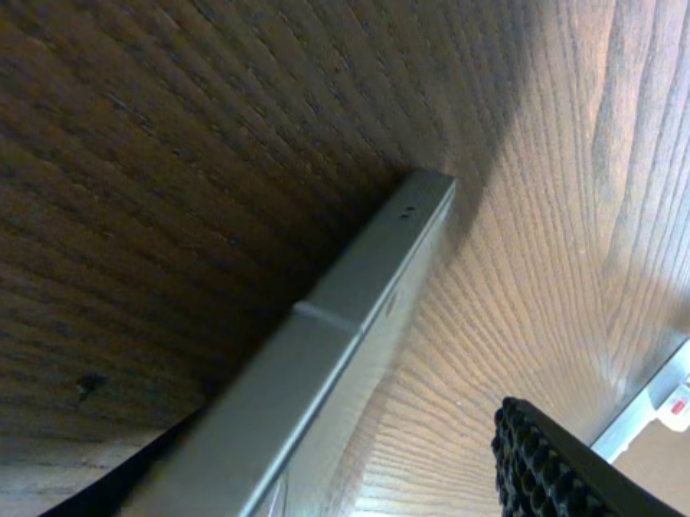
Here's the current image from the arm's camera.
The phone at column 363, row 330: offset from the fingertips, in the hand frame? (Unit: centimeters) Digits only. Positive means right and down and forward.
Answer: 0.1, -4.0, -2.3
